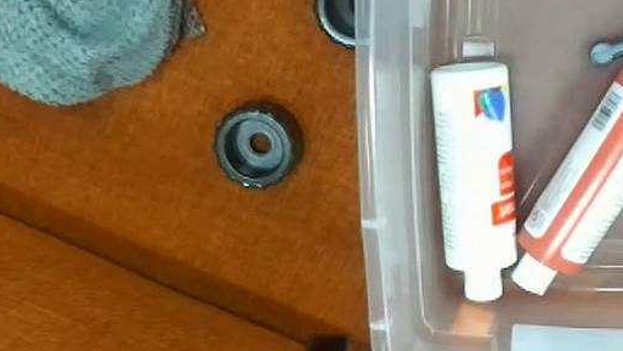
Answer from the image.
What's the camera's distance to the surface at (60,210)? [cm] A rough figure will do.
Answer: About 73 centimeters from the camera.
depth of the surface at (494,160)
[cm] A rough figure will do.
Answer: Estimated at 60 centimeters.
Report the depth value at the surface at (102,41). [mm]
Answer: Approximately 620 millimeters.
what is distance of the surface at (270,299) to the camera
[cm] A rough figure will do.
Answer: Estimated at 72 centimeters.
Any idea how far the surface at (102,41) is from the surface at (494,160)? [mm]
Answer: Estimated: 270 millimeters.
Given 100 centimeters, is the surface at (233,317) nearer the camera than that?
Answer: yes
